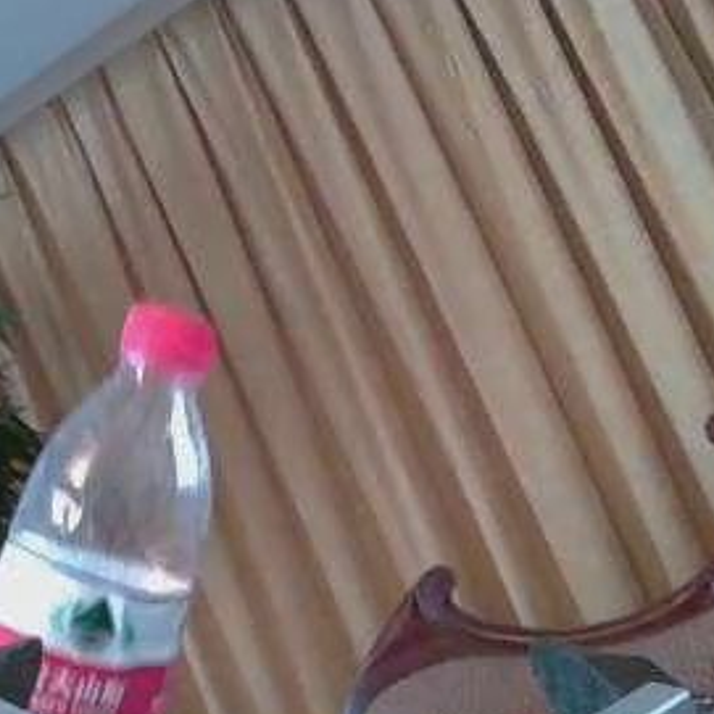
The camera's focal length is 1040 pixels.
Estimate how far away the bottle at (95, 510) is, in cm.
33.9
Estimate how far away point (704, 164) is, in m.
2.062
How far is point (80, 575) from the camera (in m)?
0.328
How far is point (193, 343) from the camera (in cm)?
34.0
